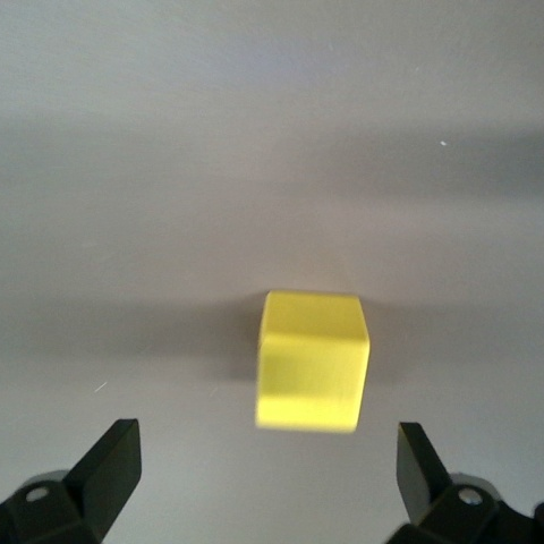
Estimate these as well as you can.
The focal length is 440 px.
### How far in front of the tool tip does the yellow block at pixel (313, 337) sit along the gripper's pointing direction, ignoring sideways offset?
3.9 cm.

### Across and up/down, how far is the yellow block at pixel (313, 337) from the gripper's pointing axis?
Right by 1.6 cm, up by 2.7 cm.

